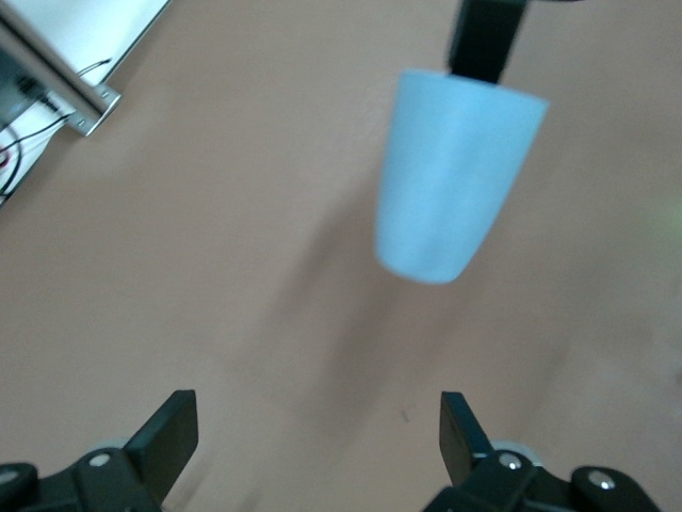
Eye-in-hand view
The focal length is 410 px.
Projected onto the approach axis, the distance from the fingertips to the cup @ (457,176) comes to 155 millimetres.
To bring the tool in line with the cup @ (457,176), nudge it right.
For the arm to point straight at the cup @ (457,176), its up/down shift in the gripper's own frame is 112 millimetres up.
